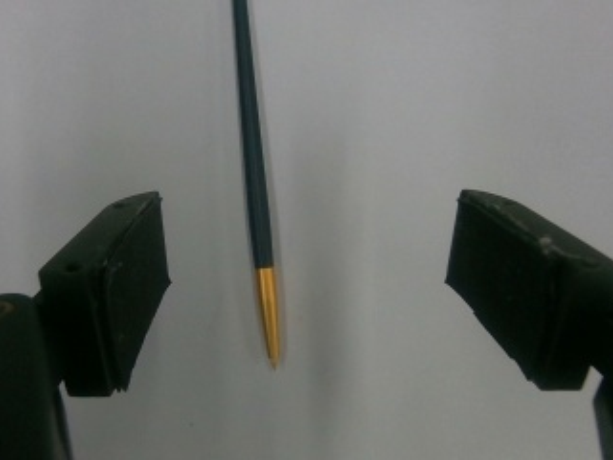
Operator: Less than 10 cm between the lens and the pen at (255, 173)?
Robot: nope
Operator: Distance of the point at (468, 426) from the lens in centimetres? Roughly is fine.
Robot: about 18 cm
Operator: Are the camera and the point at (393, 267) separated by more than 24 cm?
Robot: nope
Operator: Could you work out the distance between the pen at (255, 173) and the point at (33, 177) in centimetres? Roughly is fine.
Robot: about 9 cm
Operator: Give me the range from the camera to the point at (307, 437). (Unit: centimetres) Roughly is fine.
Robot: about 17 cm
